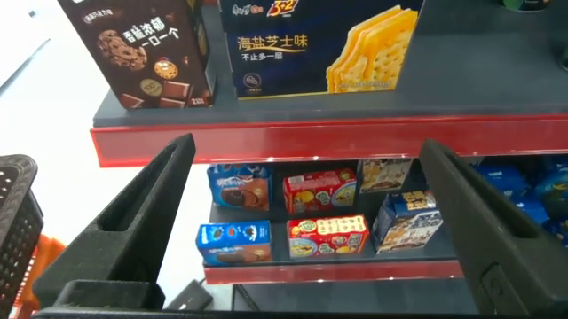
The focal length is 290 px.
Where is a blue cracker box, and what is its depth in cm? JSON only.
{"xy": [233, 243], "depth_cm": 51.5}
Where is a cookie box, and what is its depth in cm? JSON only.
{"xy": [240, 181], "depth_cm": 60.2}
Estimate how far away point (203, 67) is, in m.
0.245
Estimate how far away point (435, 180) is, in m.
0.115
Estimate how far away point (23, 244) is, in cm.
30.4
